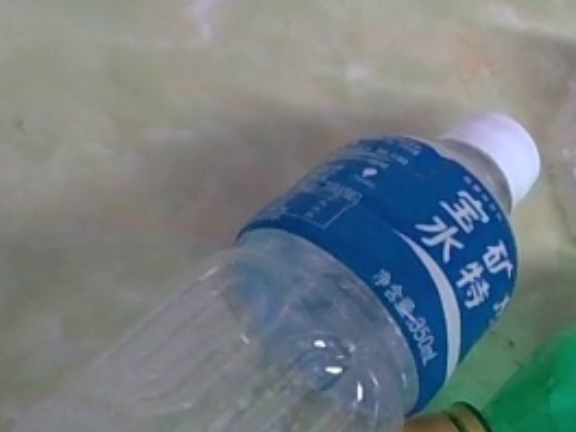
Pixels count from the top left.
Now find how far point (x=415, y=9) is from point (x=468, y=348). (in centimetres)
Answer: roughly 15.7 cm
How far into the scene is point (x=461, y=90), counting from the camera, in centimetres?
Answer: roughly 31.1 cm
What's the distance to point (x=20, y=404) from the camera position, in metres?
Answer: roughly 0.216 m
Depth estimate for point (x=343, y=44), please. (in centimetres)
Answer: roughly 30.1 cm
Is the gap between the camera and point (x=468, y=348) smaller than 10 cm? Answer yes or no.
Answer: no
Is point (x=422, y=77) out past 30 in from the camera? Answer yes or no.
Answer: no
